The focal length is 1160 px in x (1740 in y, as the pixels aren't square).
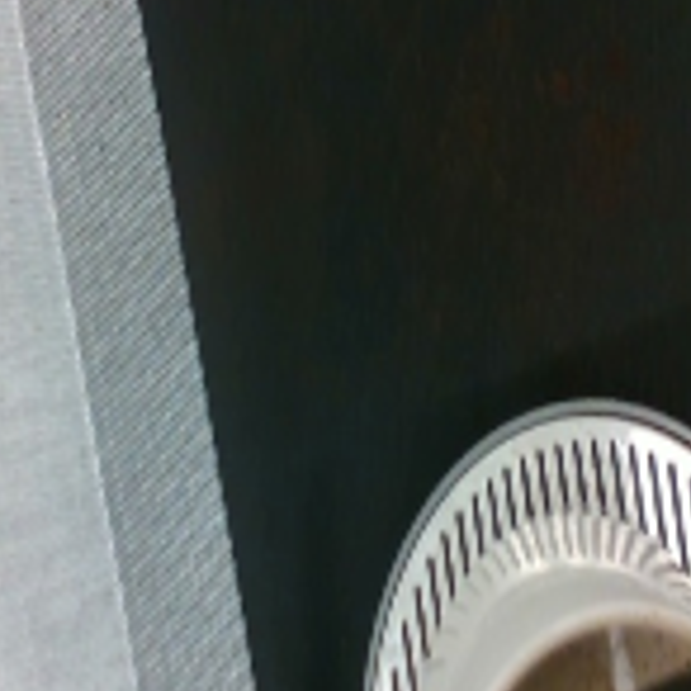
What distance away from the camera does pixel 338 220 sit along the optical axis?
0.41 m

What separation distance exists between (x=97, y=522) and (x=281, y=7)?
139 millimetres

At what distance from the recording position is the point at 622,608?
297 mm

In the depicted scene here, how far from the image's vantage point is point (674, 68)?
401mm

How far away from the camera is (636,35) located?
401 mm

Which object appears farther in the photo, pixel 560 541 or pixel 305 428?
pixel 305 428

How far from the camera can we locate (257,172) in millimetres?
408

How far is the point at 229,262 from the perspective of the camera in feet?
1.34

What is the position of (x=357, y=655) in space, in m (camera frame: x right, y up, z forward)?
(0.004, -0.073, 0.410)

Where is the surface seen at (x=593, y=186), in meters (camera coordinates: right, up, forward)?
(0.085, 0.036, 0.403)

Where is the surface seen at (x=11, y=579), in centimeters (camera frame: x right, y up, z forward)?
(-12.0, -5.6, 41.6)

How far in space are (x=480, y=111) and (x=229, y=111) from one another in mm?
88

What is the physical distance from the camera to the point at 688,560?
38.0 cm

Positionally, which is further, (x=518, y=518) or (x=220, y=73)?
(x=220, y=73)

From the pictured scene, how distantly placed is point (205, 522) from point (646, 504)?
0.15 metres

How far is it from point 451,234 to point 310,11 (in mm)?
72

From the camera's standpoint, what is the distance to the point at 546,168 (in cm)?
40.4

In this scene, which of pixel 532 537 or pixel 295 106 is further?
pixel 295 106

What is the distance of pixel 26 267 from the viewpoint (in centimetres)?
41.3

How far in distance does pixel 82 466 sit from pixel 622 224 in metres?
0.20

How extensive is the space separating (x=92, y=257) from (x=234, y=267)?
0.168ft
